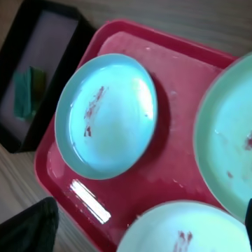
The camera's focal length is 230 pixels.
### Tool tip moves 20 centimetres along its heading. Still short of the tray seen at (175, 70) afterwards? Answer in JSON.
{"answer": true}

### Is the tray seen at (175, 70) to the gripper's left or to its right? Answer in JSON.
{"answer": "right"}

